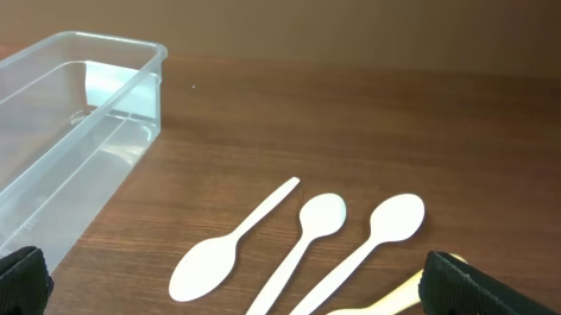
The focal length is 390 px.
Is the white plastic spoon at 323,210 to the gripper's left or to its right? right
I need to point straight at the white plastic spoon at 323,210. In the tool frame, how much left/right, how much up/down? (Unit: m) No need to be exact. 0.08 to the right, 0.15 down
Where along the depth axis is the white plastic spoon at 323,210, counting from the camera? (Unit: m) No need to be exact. 0.35
